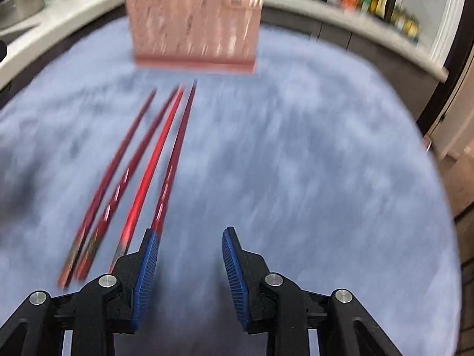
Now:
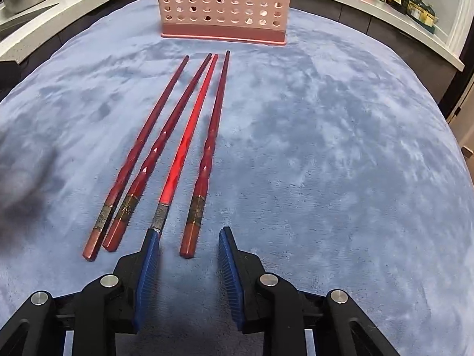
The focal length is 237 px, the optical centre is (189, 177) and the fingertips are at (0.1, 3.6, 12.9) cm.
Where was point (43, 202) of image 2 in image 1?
[23, 236]
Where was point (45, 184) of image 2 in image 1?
[24, 219]
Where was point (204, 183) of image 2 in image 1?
[159, 226]
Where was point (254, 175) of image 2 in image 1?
[205, 216]
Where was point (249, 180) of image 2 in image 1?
[200, 222]
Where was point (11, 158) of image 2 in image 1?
out of view
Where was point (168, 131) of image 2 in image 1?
[131, 170]
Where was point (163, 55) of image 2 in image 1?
[134, 87]
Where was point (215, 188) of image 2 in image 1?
[169, 230]
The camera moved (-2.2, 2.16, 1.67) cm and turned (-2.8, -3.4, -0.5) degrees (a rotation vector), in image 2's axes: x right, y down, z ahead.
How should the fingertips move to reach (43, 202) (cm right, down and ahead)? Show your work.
Match in image 1: (23, 236)
Lens distortion: too large to triangulate
Depth by eye ≈ 16.1 cm
Right of the camera ≈ -11.5 cm
Down from the camera ≈ 2.0 cm
From the fingertips = (right, down, depth) - fingertips = (-11.5, 2.0, 16.1) - (0.1, 3.6, 12.9) = (-11.6, -1.6, 3.2) cm
Is that point where the fingertips would close? no
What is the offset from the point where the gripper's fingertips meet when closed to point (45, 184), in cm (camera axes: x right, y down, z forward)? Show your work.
Match in image 1: (24, 219)
Lens distortion: too large to triangulate
Depth by eye ≈ 17.0 cm
Right of the camera ≈ -11.9 cm
Down from the camera ≈ 0.6 cm
From the fingertips = (right, down, depth) - fingertips = (-11.9, 0.6, 17.0) - (0.1, 3.6, 12.9) = (-12.0, -3.0, 4.1) cm
Is that point where the fingertips would close? no
